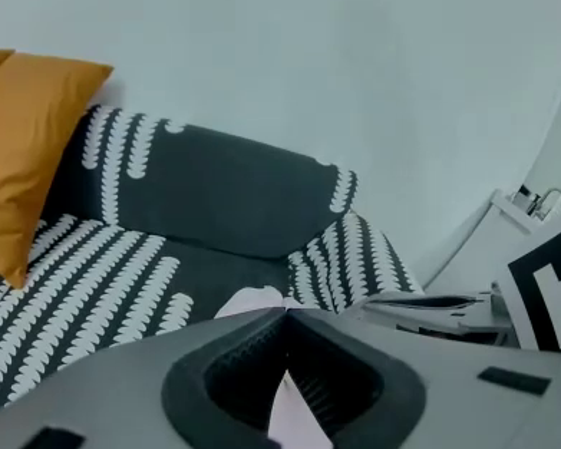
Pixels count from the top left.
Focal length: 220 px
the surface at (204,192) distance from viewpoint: 51 cm
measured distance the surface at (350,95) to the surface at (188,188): 49 cm
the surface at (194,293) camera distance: 44 cm
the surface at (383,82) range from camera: 49 cm
